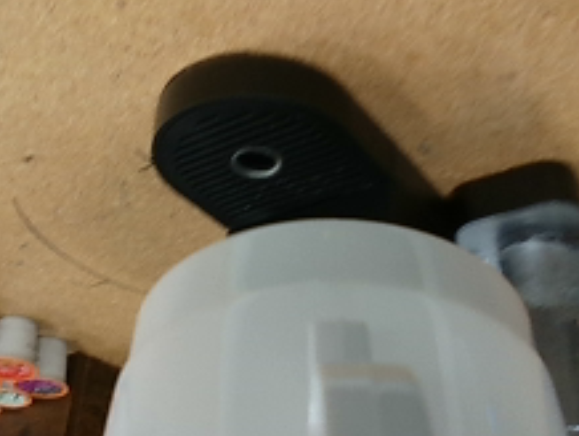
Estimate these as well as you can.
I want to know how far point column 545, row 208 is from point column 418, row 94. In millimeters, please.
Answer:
Approximately 106 mm.
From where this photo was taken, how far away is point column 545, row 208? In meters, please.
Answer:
0.479 m from the camera.
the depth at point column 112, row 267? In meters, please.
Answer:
That's 0.629 m.
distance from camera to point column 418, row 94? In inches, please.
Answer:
17.5 in or so.
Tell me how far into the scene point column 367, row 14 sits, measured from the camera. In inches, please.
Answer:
Point column 367, row 14 sits about 15.6 in away.
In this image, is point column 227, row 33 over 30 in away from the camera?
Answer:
no
